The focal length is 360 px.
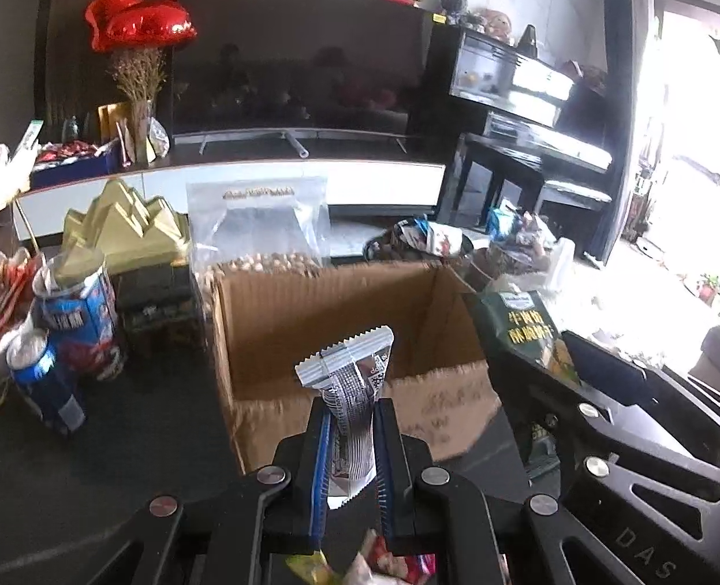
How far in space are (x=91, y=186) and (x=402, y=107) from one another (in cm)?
145.9

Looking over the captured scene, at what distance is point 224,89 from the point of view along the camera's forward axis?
128.5 centimetres

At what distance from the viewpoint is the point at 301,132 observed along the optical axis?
1.538 m

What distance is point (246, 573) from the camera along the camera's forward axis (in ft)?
0.144

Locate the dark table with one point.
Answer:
[68,492]

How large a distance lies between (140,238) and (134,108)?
1.195 m

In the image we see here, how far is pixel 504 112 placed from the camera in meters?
1.333

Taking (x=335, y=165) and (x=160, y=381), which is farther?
(x=335, y=165)

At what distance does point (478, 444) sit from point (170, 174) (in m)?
1.314

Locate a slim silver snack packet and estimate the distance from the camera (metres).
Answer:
(354,388), 0.114 metres

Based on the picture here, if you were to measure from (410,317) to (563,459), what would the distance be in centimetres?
30.9

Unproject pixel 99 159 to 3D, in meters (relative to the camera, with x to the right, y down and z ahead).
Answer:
(-0.970, -0.525, 1.000)

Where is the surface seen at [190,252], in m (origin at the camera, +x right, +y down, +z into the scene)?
(-0.234, -0.059, 0.450)

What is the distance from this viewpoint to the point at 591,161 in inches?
66.81

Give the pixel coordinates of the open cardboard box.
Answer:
(351, 331)

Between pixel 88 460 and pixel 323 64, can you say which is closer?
pixel 88 460

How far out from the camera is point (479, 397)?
0.835 feet

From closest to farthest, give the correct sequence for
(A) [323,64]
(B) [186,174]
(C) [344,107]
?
(B) [186,174] < (A) [323,64] < (C) [344,107]

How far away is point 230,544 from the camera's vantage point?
50 millimetres

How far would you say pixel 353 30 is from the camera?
50.98 inches
